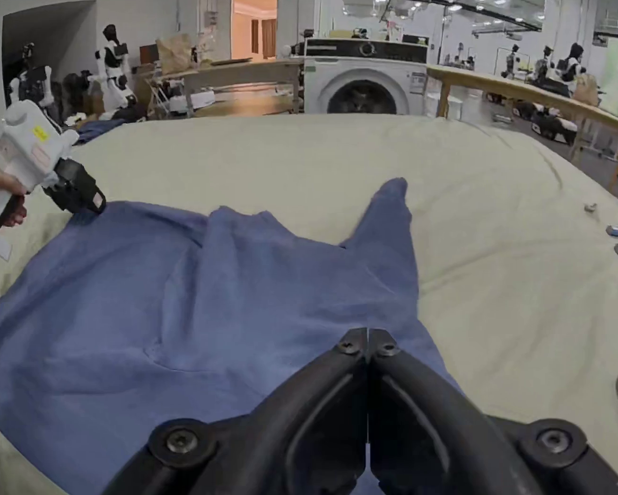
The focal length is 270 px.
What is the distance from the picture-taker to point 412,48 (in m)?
0.920

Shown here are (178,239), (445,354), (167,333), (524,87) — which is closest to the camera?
(445,354)

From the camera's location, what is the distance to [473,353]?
0.187 meters

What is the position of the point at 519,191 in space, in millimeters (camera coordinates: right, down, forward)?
(378, -93, 375)

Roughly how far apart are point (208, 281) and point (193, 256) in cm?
4.6

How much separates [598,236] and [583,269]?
0.444 ft

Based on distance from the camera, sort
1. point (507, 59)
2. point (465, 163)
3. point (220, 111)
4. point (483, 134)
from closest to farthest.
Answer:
point (465, 163), point (483, 134), point (220, 111), point (507, 59)

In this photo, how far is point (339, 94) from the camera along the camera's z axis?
1.151 meters

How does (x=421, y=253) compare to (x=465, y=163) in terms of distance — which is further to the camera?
(x=465, y=163)

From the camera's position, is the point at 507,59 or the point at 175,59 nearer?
the point at 175,59

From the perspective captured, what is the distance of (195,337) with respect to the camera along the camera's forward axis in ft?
0.718

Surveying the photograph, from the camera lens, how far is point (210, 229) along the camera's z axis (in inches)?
12.12

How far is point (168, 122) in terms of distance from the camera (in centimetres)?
89.2

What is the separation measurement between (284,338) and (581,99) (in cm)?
246.5

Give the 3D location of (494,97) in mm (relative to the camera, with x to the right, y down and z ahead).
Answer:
(4046, -3330, 4341)

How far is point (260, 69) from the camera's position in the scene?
1.209 metres

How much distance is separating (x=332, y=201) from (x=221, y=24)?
6.734 m

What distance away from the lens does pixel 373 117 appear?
75.2 centimetres

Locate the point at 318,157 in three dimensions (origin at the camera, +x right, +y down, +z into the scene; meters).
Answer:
(0.016, -0.175, 0.505)

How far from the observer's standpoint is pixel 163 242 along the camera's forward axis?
0.310m

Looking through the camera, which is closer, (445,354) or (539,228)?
(445,354)

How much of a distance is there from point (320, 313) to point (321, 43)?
1.240 m

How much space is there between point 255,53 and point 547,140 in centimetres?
649.6
